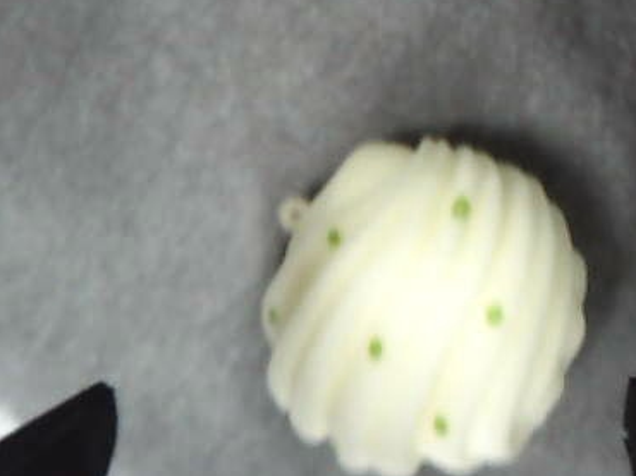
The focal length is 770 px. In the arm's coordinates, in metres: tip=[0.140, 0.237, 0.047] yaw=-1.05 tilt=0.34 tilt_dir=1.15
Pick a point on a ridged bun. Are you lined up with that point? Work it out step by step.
Ridged bun: pixel (427, 310)
Spot straight below the gripper: (376, 403)
Error right in the image: about 0.008 m
Error up in the image: about 0.016 m
Image right, in the arm's axes = (cos(yaw), sin(yaw)) = (cos(-1.05), sin(-1.05)) = (0.498, -0.867)
Image up, in the arm's axes = (-sin(yaw), cos(yaw)) = (0.867, 0.498)
Move = error right * image right + error up * image up = 0.008 * (0.498, -0.867) + 0.016 * (0.867, 0.498) = (0.018, 0.001) m
Goal = tip + move = (0.140, 0.237) + (0.018, 0.001) = (0.158, 0.238) m
Distance to move = sqrt(0.018^2 + 0.001^2) = 0.018 m
Lined up (within 0.02 m)? 0.018 < 0.02, so yes
